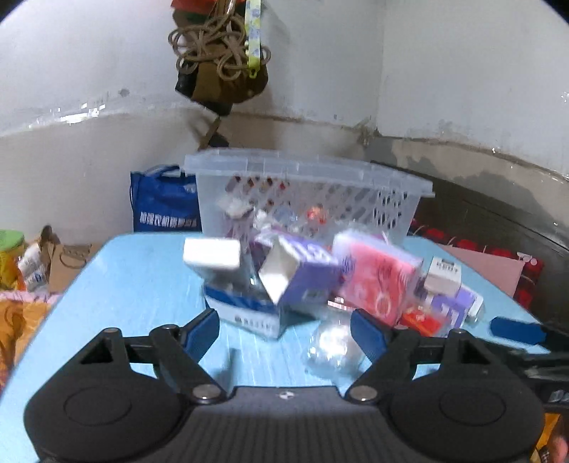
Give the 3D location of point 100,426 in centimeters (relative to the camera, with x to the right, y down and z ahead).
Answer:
(-4.0, 3.8, 3.8)

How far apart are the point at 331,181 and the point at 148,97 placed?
82.7cm

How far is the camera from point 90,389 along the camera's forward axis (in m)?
0.05

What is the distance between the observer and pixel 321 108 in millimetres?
1074

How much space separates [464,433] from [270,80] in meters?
1.14

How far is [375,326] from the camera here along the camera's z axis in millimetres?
114

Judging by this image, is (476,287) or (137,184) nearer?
(476,287)

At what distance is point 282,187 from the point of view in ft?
0.81

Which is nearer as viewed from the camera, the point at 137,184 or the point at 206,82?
the point at 206,82

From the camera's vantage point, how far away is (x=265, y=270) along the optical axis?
0.700ft

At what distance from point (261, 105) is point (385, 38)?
3.010ft

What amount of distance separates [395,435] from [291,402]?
0.03 meters

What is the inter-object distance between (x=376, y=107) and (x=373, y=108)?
23 millimetres

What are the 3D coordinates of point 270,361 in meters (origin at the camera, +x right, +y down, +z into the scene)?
(-0.011, 0.082, 0.189)

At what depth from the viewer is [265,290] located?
210 millimetres

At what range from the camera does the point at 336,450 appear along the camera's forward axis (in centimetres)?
4.1

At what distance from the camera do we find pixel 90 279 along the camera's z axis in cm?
25.2

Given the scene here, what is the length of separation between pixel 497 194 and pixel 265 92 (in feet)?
3.38

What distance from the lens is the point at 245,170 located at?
229mm

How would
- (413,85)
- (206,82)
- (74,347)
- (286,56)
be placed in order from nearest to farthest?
1. (74,347)
2. (206,82)
3. (286,56)
4. (413,85)

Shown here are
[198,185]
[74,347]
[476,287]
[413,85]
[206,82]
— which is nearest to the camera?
[74,347]

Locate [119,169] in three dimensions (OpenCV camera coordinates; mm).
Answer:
(-566, -285, 750)

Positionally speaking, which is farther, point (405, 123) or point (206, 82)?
point (405, 123)
